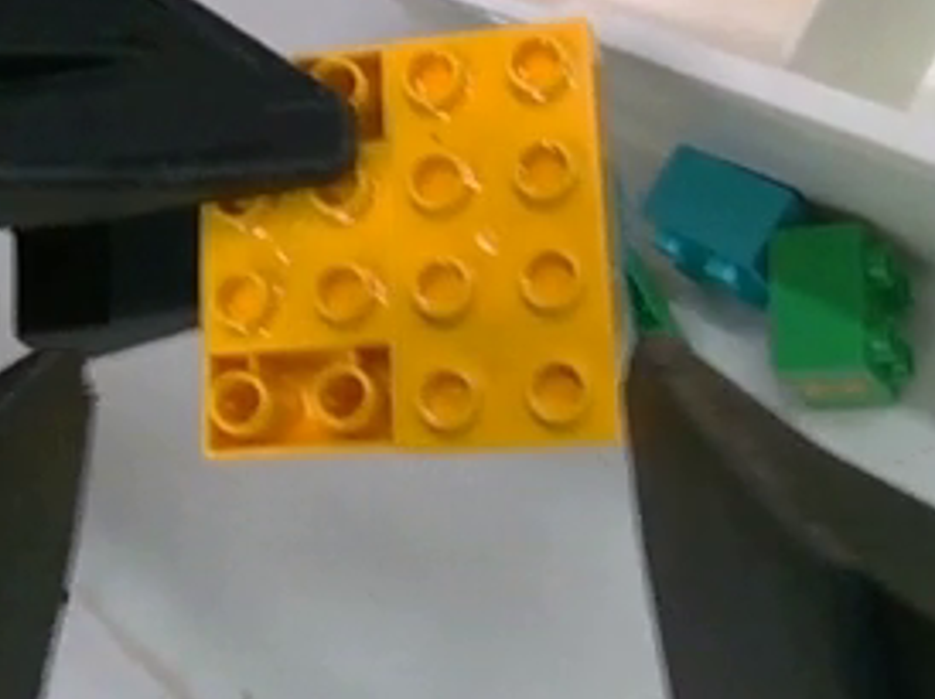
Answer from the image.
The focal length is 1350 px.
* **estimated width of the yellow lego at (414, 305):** 6.3 centimetres
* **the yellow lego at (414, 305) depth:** 19.5 centimetres
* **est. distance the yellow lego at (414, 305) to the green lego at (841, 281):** 12.2 centimetres
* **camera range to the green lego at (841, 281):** 27.9 centimetres
